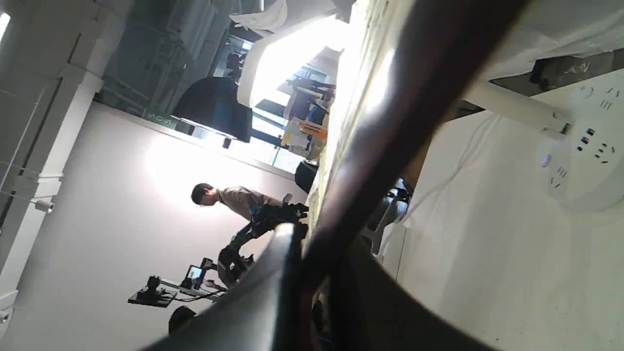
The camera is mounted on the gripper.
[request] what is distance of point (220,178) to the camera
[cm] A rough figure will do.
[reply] Estimated at 432 cm.
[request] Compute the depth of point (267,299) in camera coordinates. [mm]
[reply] The camera is 77 mm from point (267,299).
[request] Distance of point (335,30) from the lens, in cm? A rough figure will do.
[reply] About 46 cm.
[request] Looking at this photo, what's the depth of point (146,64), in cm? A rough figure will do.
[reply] 502 cm, roughly.
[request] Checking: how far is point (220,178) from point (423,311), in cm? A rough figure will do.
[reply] 437 cm or so.
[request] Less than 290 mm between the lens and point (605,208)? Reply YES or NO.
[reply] NO.
